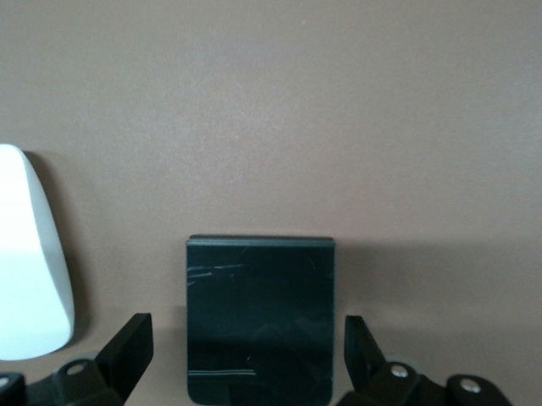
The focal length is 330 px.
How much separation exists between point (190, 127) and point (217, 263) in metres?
0.075

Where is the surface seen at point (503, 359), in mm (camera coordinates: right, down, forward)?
(119, 80, 168)

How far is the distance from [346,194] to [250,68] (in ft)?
0.281

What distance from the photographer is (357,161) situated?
17.3 cm

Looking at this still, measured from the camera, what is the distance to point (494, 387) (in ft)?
0.315

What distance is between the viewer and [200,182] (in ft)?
0.585

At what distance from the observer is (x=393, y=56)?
0.171 meters

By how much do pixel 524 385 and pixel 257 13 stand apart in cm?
24.0

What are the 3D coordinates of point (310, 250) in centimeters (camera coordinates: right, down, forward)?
(1.8, 2.3, 16.1)

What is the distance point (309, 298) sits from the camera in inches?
6.36

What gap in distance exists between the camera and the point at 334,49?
173mm

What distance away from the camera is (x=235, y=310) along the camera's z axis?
163 millimetres

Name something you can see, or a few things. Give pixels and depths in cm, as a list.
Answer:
- phone (260, 317): 16.3 cm

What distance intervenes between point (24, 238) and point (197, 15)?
0.149 meters

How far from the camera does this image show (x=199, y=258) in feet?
0.536
